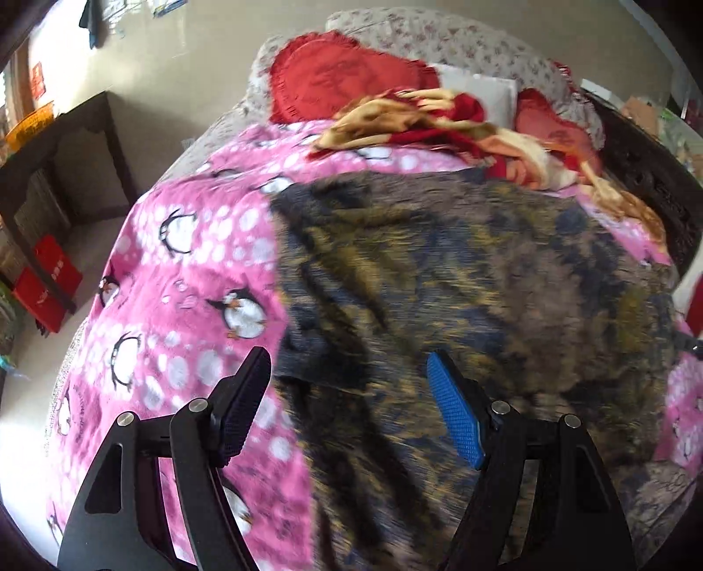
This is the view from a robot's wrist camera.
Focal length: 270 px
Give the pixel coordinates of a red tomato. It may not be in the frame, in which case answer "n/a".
n/a
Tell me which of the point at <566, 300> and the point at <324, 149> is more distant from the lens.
Of the point at <566, 300> and the point at <324, 149>, the more distant from the viewpoint is the point at <324, 149>.
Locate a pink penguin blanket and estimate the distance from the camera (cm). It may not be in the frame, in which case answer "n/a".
<185, 272>, 21cm
